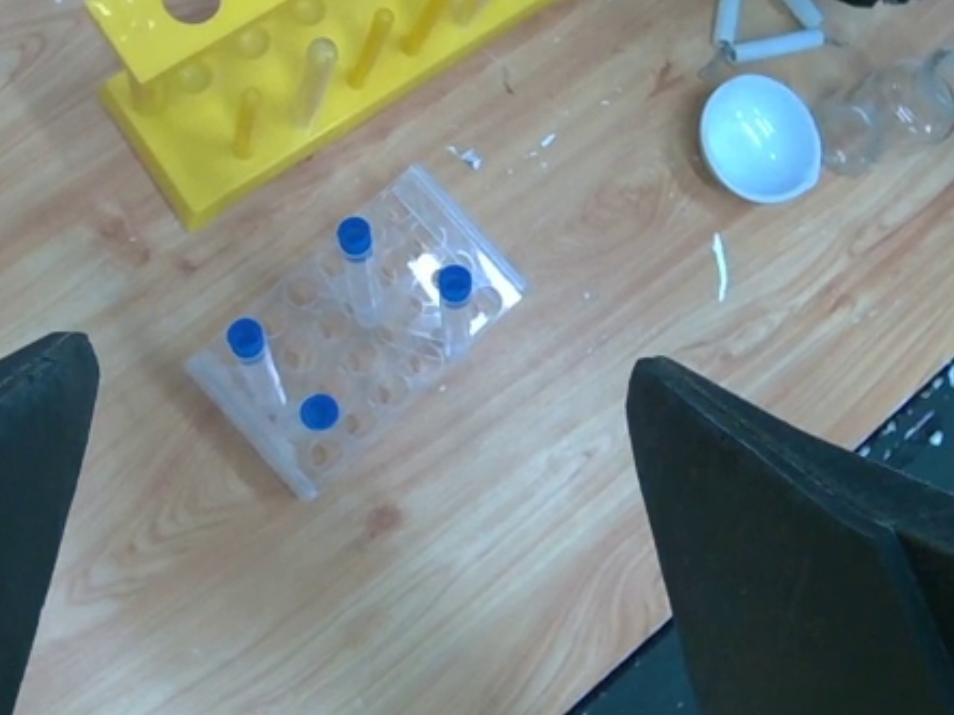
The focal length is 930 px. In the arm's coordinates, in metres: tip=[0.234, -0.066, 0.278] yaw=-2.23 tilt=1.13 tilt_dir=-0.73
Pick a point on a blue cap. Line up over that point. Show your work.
Blue cap: pixel (315, 410)
Spot straight below the gripper: (274, 439)
Error right in the picture: about 0.011 m
Error up in the picture: about 0.007 m
Picture right, in the arm's axes = (cos(yaw), sin(yaw)) = (cos(-2.23), sin(-2.23)) = (-0.612, -0.790)
Picture up, in the arm's axes = (-sin(yaw), cos(yaw)) = (0.790, -0.612)
Move = error right * picture right + error up * picture up = 0.011 * (-0.612, -0.790) + 0.007 * (0.790, -0.612) = (-0.001, -0.013) m
New position = tip + move = (0.234, -0.066) + (-0.001, -0.013) = (0.233, -0.079) m
Length of the move = sqrt((-0.001)^2 + (-0.013)^2) = 0.013 m
Lined up before moving (within 0.02 m)? 0.013 < 0.02, so yes
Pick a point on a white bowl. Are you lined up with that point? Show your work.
White bowl: pixel (759, 132)
Spot straight below the gripper: (274, 439)
Error right in the picture: about 0.234 m
Error up in the picture: about 0.155 m
Picture right, in the arm's axes = (cos(yaw), sin(yaw)) = (cos(-2.23), sin(-2.23)) = (-0.612, -0.790)
Picture up, in the arm's axes = (-sin(yaw), cos(yaw)) = (0.790, -0.612)
Move = error right * picture right + error up * picture up = 0.234 * (-0.612, -0.790) + 0.155 * (0.790, -0.612) = (-0.021, -0.280) m
New position = tip + move = (0.234, -0.066) + (-0.021, -0.280) = (0.213, -0.346) m
Length of the move = sqrt((-0.021)^2 + (-0.280)^2) = 0.281 m
Lined up (within 0.02 m)? 0.281 >= 0.02, so no
